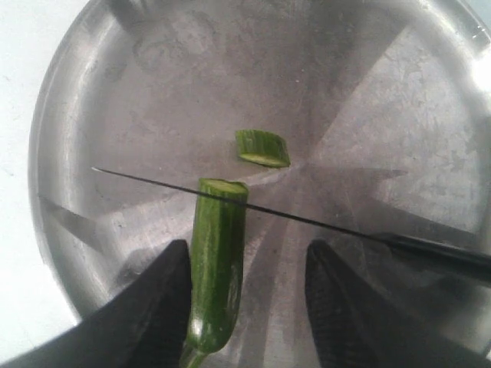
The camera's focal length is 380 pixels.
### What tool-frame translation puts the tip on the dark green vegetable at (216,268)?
Left 14 mm, then down 31 mm, then forward 42 mm

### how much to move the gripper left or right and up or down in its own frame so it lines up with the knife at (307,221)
Right 31 mm, then down 25 mm

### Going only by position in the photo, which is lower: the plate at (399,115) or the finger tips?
The finger tips

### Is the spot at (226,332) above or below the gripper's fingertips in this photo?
Below

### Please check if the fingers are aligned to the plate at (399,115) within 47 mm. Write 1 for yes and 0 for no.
0

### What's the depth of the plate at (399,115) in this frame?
Roughly 217 mm

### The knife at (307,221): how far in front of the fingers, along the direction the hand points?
Roughly 75 mm

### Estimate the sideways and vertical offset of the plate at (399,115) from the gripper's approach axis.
Right 87 mm, then up 23 mm

